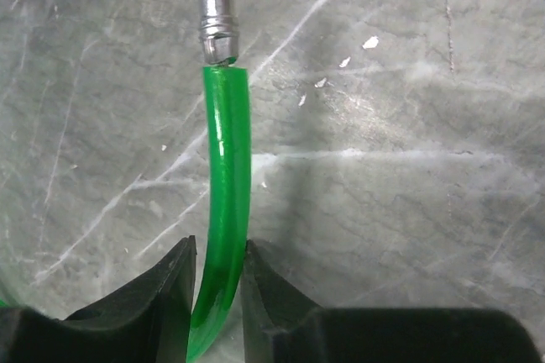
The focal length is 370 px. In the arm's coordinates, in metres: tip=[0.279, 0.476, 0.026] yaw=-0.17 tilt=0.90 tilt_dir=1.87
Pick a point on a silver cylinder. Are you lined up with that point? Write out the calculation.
Silver cylinder: pixel (218, 33)
Going straight down, the gripper lands at: (230, 241)
Offset right in the picture ≈ 0.020 m, ignoring height (the point only appears left of the landing spot because of the viewpoint)
Offset up in the picture ≈ 0.071 m
Picture right, in the arm's axes = (cos(yaw), sin(yaw)) = (cos(-0.17), sin(-0.17)) = (0.986, -0.169)
Picture up, in the arm's axes = (-sin(yaw), cos(yaw)) = (0.169, 0.986)
Move = offset right × picture right + offset up × picture up = 0.020 × (0.986, -0.169) + 0.071 × (0.169, 0.986) = (0.032, 0.067) m
Goal = tip + move = (0.279, 0.476) + (0.032, 0.067) = (0.311, 0.543) m
Distance to move = √(0.032² + 0.067²) = 0.074 m
Lined up (within 0.02 m)? 0.074 ≥ 0.02, so no
